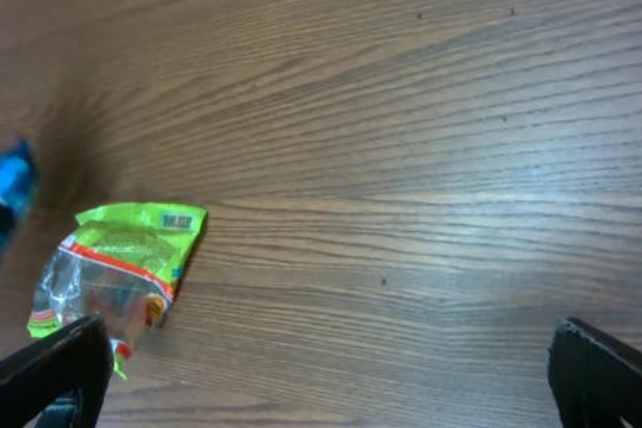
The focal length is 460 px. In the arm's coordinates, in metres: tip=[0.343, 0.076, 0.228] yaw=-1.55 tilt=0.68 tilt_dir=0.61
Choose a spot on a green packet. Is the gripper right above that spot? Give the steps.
Green packet: at (112, 273)
Where the gripper would land: (470, 264)
Error right in the image: about -0.284 m
Error up in the image: about -0.015 m
Image right, in the arm's axes = (cos(yaw), sin(yaw)) = (cos(-1.55), sin(-1.55)) = (0.021, -1.000)
Image up, in the arm's axes = (-sin(yaw), cos(yaw)) = (1.000, 0.021)
Move = error right * image right + error up * image up = -0.284 * (0.021, -1.000) + (-0.015) * (1.000, 0.021) = (-0.021, 0.284) m
Target = tip + move = (0.343, 0.076) + (-0.021, 0.284) = (0.322, 0.360) m
Distance to move = sqrt((-0.021)^2 + 0.284^2) = 0.285 m
Lined up (within 0.02 m)? 0.285 >= 0.02, so no
